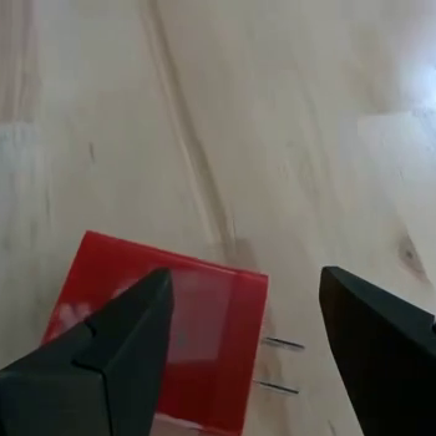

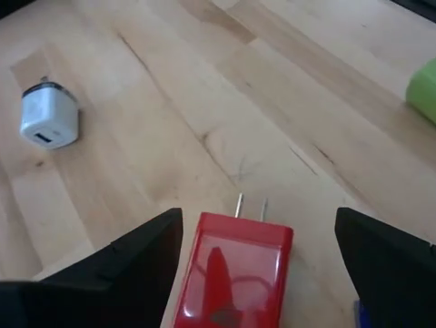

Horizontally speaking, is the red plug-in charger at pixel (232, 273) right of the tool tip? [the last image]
No.

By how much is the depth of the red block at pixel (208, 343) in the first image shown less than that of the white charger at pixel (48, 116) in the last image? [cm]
8.1

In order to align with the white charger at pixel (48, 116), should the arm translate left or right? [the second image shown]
left

